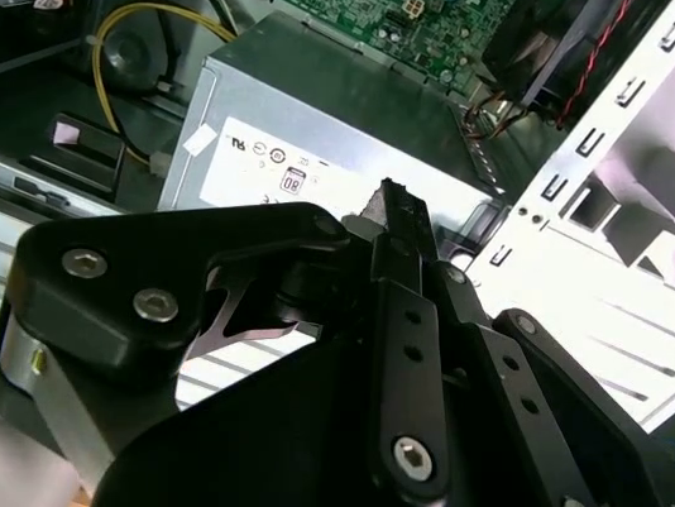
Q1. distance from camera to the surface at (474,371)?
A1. 91 millimeters

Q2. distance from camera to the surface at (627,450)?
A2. 85 millimeters

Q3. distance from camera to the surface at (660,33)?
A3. 163 millimeters

